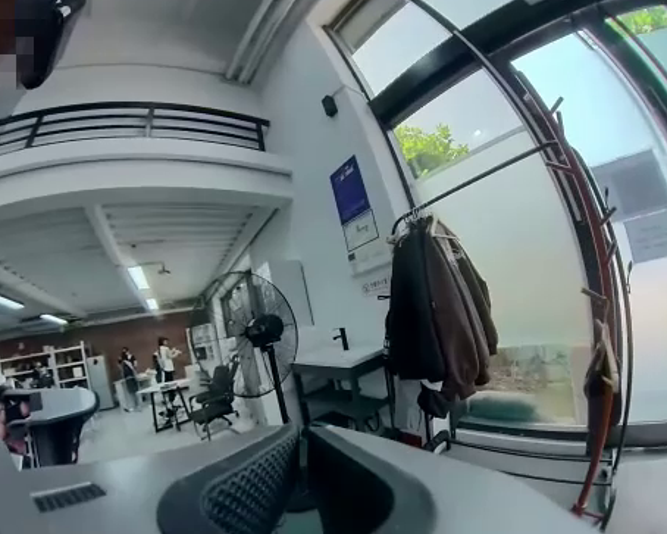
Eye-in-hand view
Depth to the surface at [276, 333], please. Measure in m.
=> 1.13 meters.
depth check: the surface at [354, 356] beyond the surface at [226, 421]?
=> No.
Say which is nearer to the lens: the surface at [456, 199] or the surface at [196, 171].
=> The surface at [456, 199].
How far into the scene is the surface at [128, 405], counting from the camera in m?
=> 3.33 meters.
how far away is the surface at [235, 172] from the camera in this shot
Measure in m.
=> 2.00 meters.
